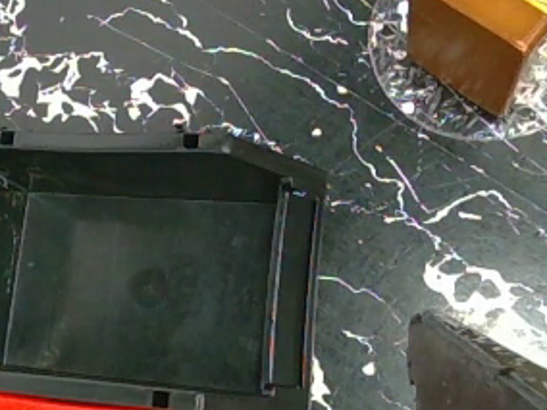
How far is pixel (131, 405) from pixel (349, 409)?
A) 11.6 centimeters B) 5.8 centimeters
A
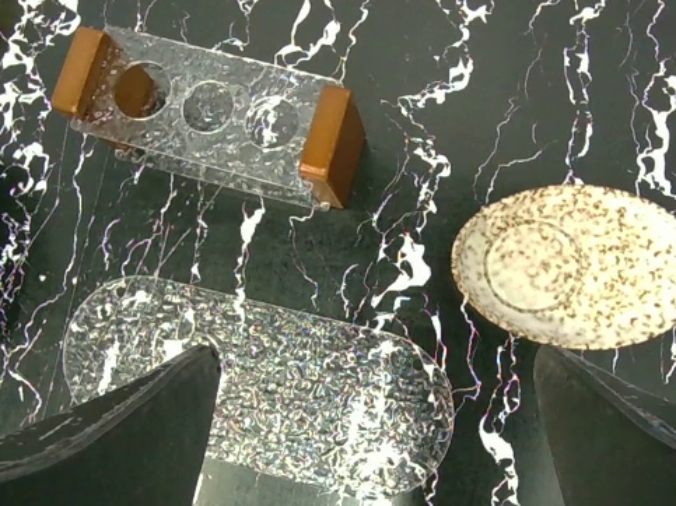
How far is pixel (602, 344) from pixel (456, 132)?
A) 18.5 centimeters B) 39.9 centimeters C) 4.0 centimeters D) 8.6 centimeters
A
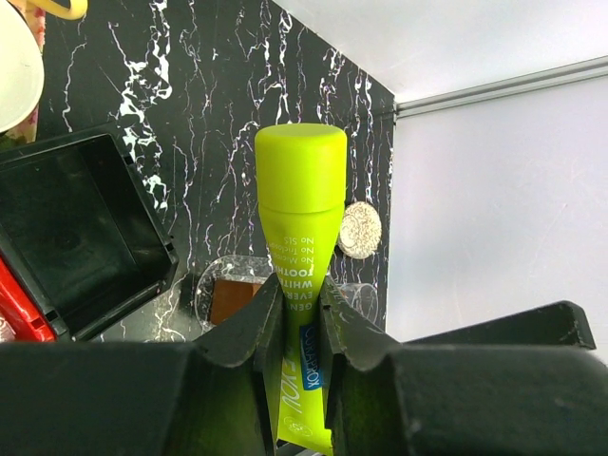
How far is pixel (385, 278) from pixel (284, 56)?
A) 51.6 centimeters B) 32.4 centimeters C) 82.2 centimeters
A
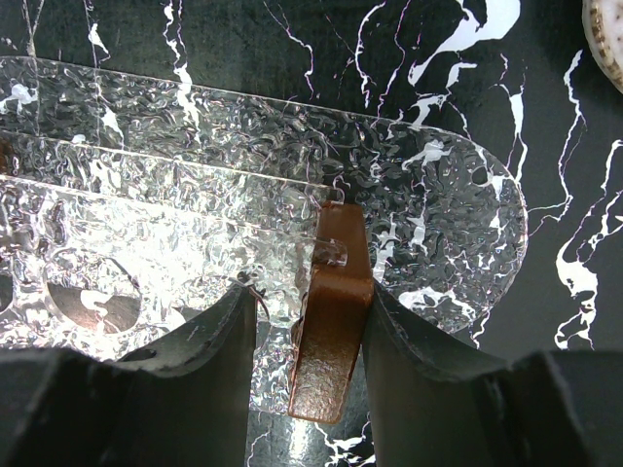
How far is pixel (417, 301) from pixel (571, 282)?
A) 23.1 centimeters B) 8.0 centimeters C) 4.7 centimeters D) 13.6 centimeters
B
